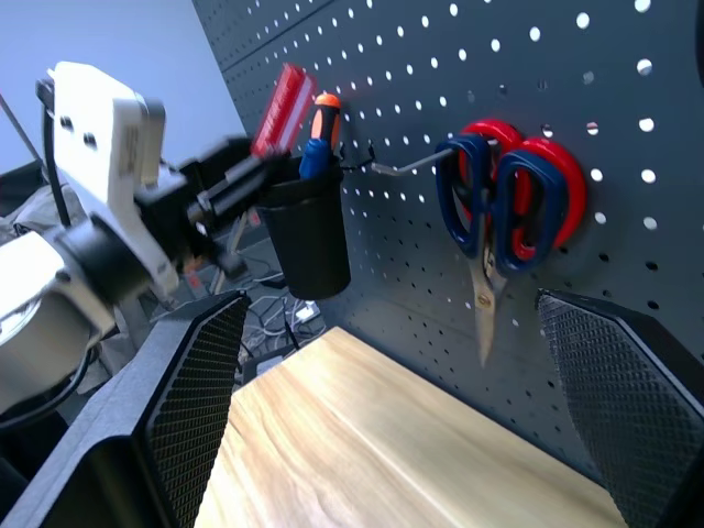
Calculate the distance from the black cup located at (309, 235) to the point at (265, 433). Measure in m. Round it. Digits only. -> 0.29
Tell me the distance from the viewpoint to the point at (169, 245). Measure in m. Round it. Digits only. -> 0.22
Tell me how much more distant the black cup located at (309, 235) is than the point at (476, 68). Measure in m. Round it. Digits only. -> 0.10
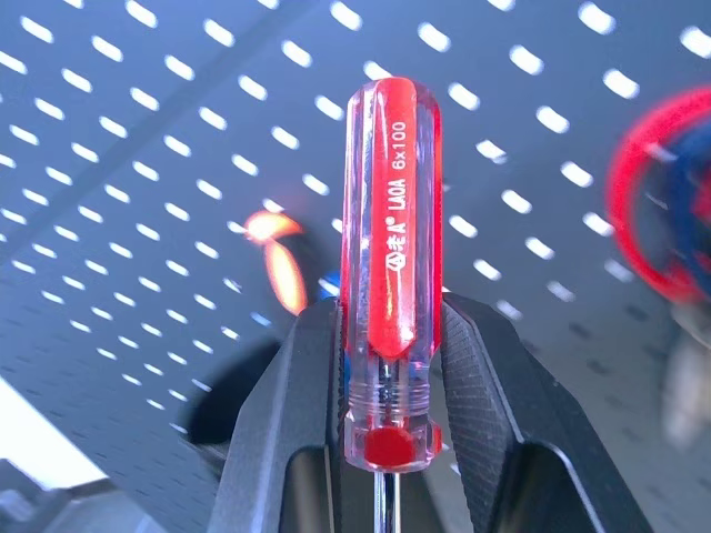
Calculate the distance from the point at (596, 217) to the red-handled screwdriver located at (389, 255). Measure in m. Round it. Digits only. -> 0.11
Tell me the distance from the viewpoint to the point at (596, 217). Measure in m. Round it. Digits only. -> 0.17
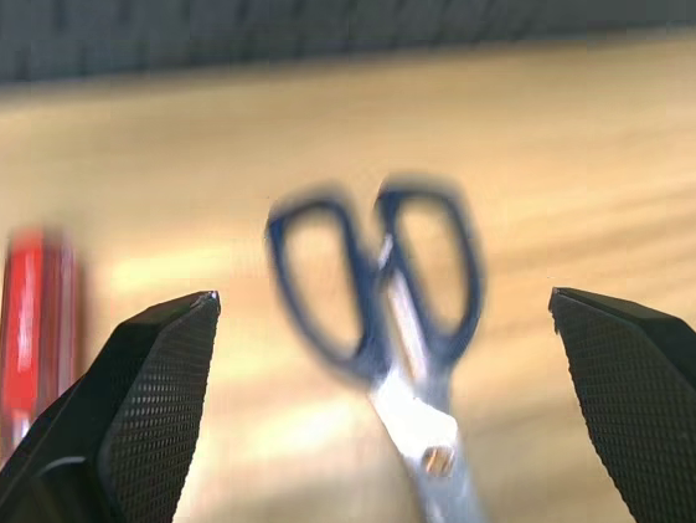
Calculate the distance from the red-handled screwdriver located at (30, 323) to the point at (63, 236). Measure in m. Round it. Digits only. -> 0.05
Tell me the distance from the viewpoint to the point at (63, 236). Measure in m. Round it. Digits only. -> 0.19
